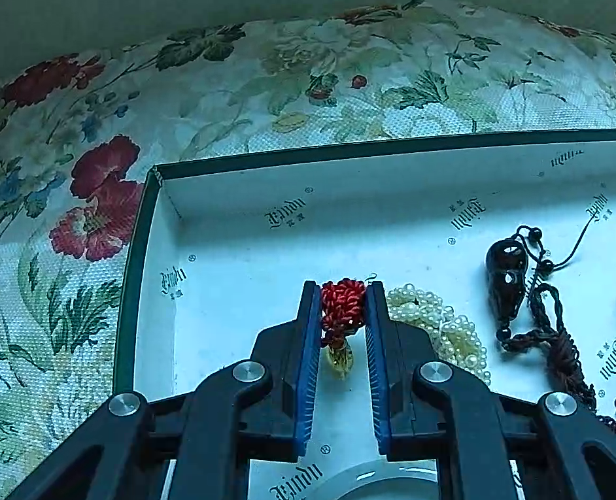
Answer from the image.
Q1. Would you say the spot at pixel (487,222) sits under 29 cm away from the camera?
A) No
B) Yes
A1. B

Q2. Could you tell me how far apart the spot at pixel (486,206) and the spot at pixel (65,233) really are?
A) 131.7 cm
B) 37.9 cm
C) 20.4 cm
D) 70.7 cm
A2. C

Q3. am i right that the spot at pixel (423,299) is further from camera than the spot at pixel (65,233)
A) Yes
B) No
A3. B

Q4. What's the camera's distance to the spot at pixel (182,319)?
A) 15.1 cm
B) 5.9 cm
C) 9.5 cm
A4. A

Q5. What's the range from the camera to the spot at pixel (452,141)?
A) 14.3 cm
B) 28.5 cm
A5. A

Q6. Give me the depth of the spot at pixel (486,206).
A) 16.4 cm
B) 32.0 cm
C) 62.4 cm
D) 121.8 cm
A6. A

Q7. Less than 60 cm from the camera: is that where the spot at pixel (178,121) is?
A) Yes
B) No
A7. A

Q8. Now find how far the spot at pixel (452,141) is from the spot at pixel (487,222).
A) 4.1 cm
B) 6.7 cm
C) 2.5 cm
D) 1.6 cm
A8. A

